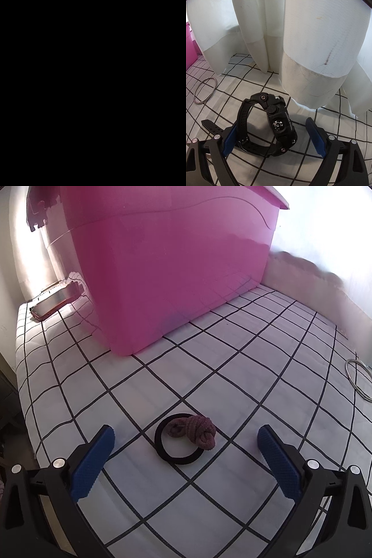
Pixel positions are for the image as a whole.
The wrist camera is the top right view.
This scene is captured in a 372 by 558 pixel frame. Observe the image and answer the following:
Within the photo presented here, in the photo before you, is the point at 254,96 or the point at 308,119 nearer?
the point at 254,96

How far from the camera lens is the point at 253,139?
10.1 cm

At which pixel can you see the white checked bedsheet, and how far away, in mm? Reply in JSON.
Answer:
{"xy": [260, 169], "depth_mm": 78}

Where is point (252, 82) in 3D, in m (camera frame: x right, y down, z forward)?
(-0.048, -0.020, 0.154)

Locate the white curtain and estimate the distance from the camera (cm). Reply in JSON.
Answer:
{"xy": [310, 50], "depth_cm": 6.2}

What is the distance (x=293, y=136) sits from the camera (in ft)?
0.208

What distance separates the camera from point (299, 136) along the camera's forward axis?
0.106 meters

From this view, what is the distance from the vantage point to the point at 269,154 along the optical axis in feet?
0.261

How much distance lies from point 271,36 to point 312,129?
0.141 m

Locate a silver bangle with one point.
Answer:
[204, 90]

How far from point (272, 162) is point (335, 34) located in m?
0.144

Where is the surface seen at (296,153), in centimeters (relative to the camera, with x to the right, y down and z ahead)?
(2.3, 7.8, 9.3)

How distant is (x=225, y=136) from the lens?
0.066 m

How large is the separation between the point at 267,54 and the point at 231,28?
0.463 ft

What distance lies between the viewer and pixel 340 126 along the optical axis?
0.112m

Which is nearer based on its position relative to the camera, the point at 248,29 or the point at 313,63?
the point at 313,63

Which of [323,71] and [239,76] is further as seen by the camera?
[239,76]

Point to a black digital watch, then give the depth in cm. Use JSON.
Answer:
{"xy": [282, 127], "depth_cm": 6.4}

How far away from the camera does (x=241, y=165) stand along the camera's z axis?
7.8 cm

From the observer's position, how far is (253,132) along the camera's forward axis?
0.106 meters

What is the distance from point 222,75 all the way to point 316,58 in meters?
0.188
